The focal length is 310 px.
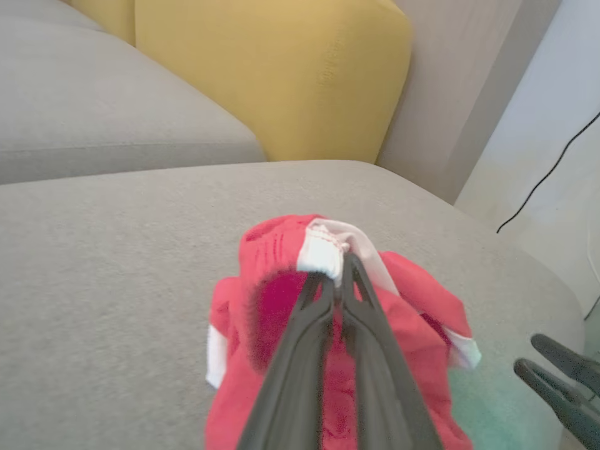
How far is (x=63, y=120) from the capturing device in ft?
1.680

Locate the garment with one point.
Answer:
[411, 294]

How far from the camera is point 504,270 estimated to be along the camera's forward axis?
0.419 m

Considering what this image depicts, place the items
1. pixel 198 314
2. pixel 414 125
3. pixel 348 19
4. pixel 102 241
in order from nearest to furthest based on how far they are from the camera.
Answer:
1. pixel 198 314
2. pixel 102 241
3. pixel 348 19
4. pixel 414 125

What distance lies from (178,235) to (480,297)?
0.342m

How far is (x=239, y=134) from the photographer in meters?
0.729

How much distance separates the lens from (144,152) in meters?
0.564

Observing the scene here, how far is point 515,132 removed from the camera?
821mm

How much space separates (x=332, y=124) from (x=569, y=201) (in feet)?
2.257

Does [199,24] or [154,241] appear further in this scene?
[199,24]

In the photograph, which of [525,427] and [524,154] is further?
[524,154]

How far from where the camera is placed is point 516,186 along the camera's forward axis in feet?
2.767

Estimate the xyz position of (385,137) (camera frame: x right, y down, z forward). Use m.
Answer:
(0.248, -0.255, 0.873)

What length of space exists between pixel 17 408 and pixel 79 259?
0.361ft

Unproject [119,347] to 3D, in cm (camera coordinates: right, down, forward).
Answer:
(-10.7, 7.4, 19.0)

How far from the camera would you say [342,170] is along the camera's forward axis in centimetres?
56.9

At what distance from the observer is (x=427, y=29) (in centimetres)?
73.3

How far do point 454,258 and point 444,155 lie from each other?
1.521 ft
